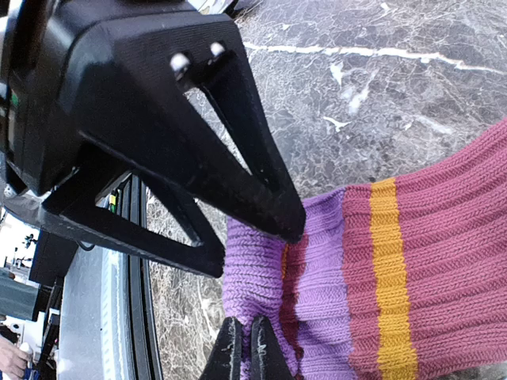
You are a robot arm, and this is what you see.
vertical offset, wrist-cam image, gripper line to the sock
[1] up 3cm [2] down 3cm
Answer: 1
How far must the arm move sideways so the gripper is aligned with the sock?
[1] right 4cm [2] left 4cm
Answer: 1
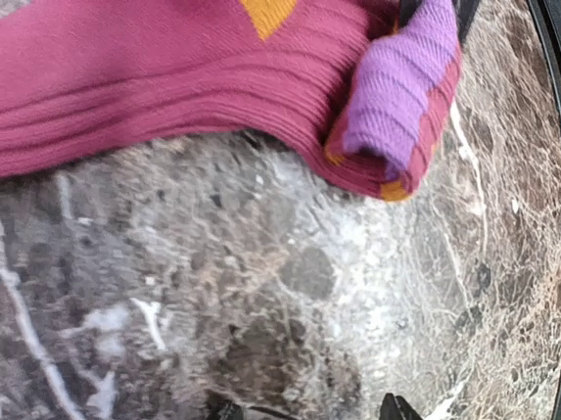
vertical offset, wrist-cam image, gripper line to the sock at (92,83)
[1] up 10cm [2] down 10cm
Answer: 1
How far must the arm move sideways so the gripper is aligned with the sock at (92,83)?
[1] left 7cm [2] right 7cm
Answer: 1
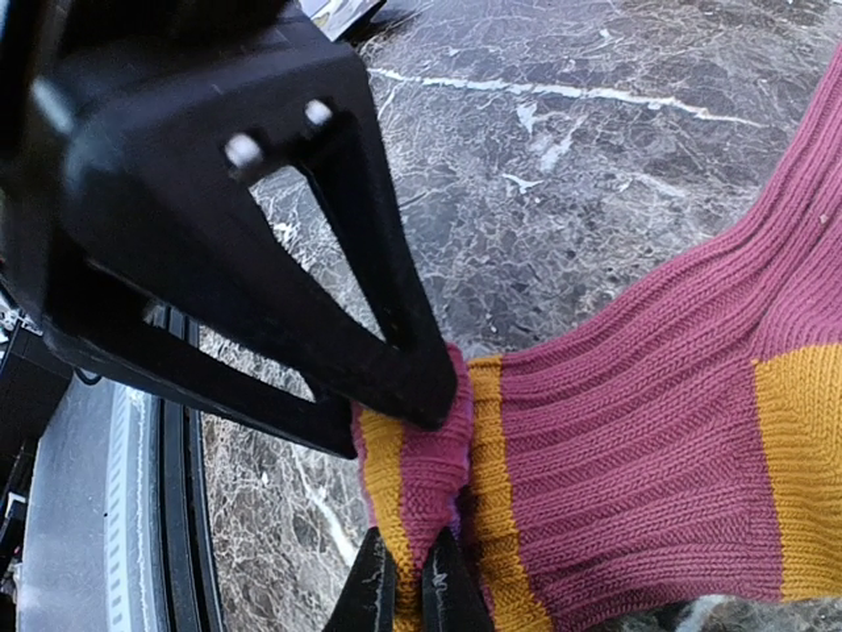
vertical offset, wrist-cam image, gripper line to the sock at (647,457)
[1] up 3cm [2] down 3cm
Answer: 1
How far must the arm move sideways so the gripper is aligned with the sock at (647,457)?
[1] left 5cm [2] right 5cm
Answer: 2
